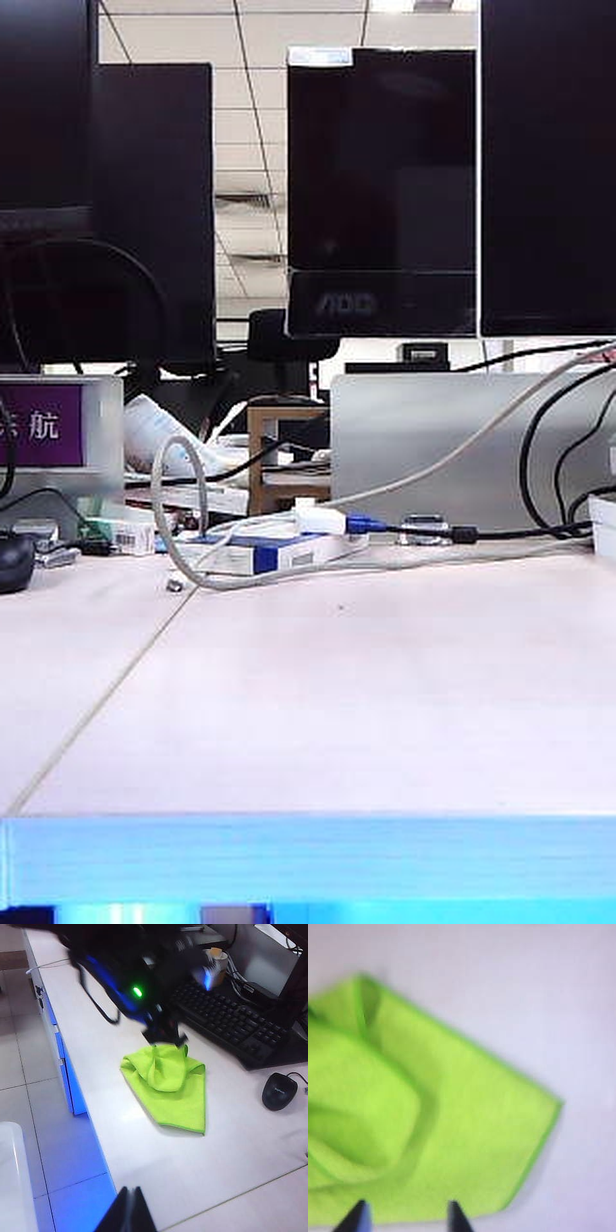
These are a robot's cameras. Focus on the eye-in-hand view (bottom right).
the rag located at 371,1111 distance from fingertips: 17.0 cm
